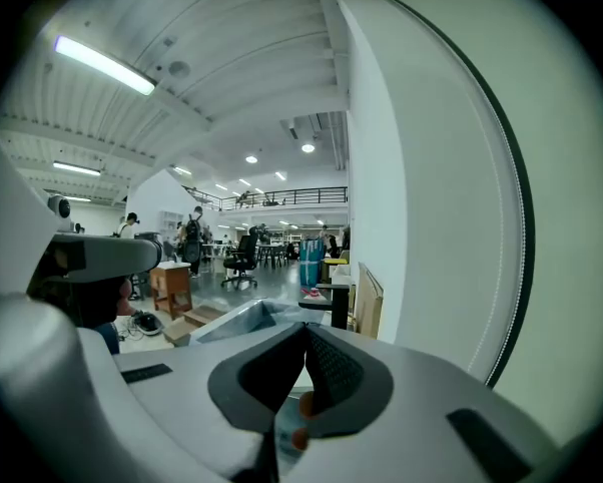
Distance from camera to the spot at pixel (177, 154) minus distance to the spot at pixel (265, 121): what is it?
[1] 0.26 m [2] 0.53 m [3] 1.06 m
2
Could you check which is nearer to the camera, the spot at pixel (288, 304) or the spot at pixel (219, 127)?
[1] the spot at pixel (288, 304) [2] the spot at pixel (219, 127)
1
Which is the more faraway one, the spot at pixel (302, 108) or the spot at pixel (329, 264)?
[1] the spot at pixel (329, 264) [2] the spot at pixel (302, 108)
1
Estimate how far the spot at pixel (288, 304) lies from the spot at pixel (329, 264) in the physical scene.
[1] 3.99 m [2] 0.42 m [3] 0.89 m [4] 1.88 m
4
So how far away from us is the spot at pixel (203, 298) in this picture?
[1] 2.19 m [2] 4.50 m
1
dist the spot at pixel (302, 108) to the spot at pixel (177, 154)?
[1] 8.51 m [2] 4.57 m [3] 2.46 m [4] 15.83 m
3
